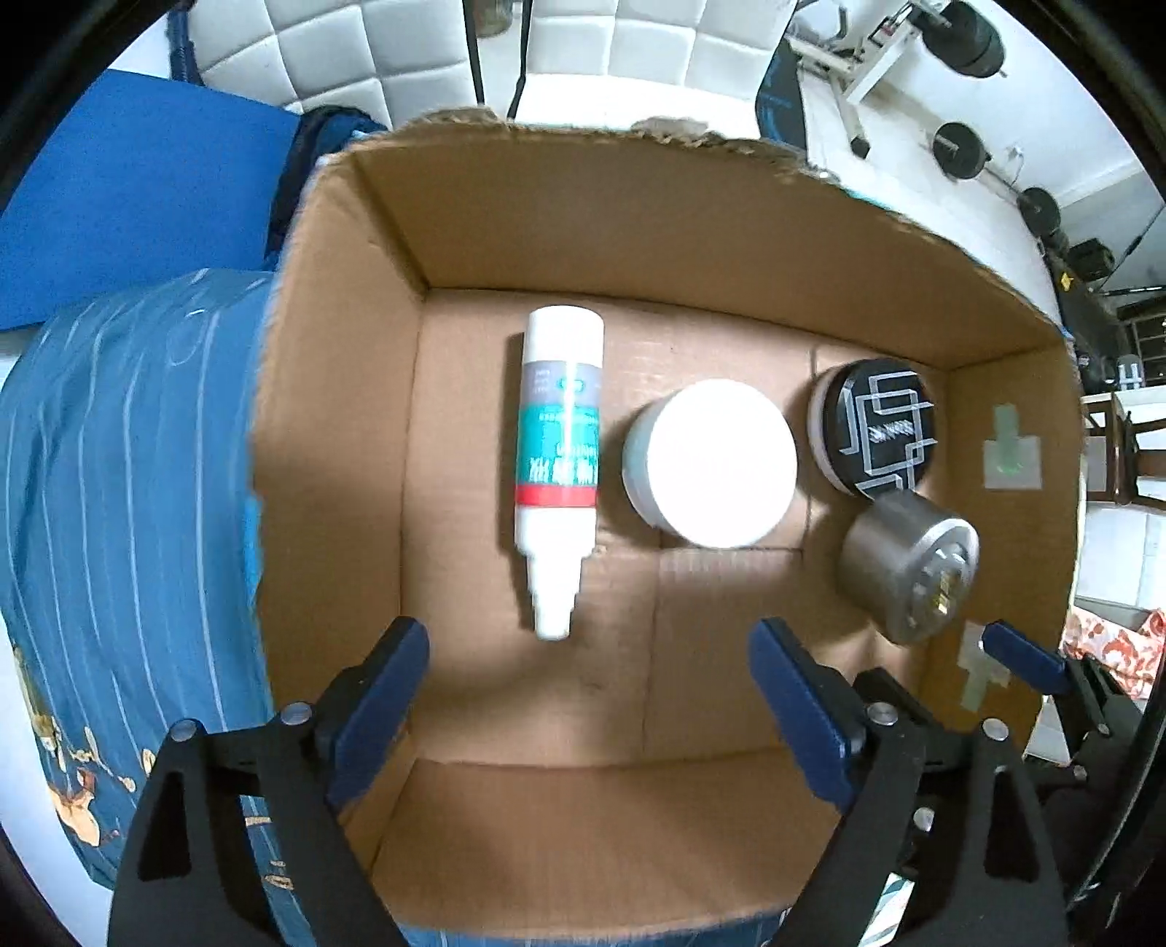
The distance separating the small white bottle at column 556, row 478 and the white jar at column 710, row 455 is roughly 53 mm.
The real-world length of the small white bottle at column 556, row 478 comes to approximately 122 mm.
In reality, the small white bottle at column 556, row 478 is 28 mm wide.
